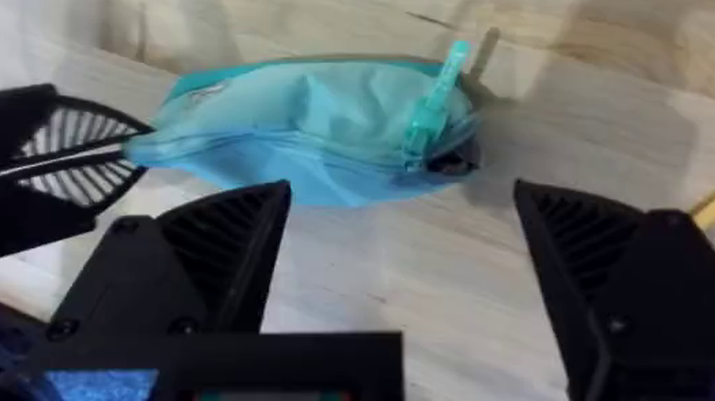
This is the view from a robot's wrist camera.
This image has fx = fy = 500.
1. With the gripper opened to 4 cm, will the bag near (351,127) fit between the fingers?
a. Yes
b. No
b
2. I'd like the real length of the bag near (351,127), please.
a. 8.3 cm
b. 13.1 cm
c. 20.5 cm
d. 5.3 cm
c
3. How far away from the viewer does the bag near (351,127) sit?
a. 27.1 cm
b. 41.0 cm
a
